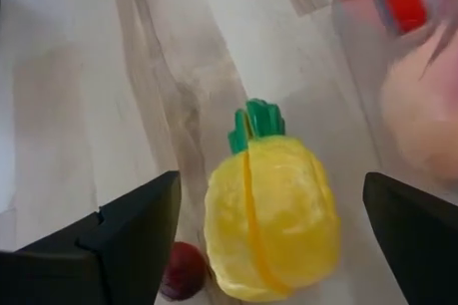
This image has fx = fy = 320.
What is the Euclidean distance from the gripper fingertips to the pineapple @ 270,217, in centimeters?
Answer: 1.3 centimeters
